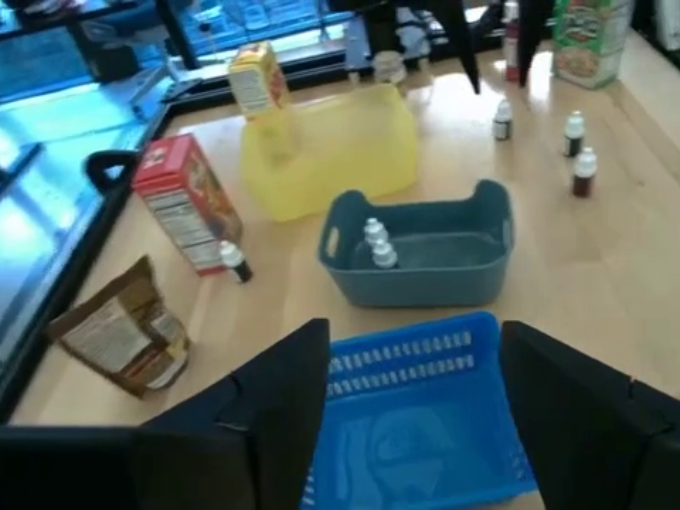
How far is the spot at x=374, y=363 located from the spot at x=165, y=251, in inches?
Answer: Roughly 12 in in a straight line.
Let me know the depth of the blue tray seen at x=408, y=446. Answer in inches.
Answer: Approximately 12 in.
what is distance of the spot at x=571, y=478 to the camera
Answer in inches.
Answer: The spot at x=571, y=478 sits about 3 in away.
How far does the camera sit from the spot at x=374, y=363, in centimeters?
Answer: The spot at x=374, y=363 sits about 32 cm away.
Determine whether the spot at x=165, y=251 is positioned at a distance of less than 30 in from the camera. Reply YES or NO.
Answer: YES
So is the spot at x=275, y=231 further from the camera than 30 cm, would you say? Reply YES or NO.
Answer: YES
